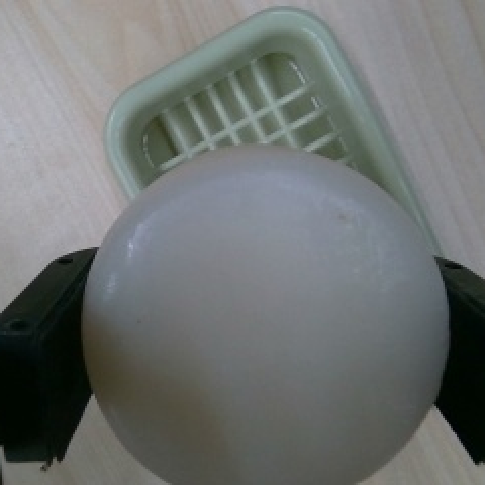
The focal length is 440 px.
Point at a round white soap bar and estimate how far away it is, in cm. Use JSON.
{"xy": [265, 328], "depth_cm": 7.0}
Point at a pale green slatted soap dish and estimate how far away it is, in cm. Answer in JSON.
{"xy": [265, 87], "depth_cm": 15.2}
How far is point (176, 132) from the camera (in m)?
0.161
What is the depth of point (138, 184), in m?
0.148
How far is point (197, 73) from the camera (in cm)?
14.3
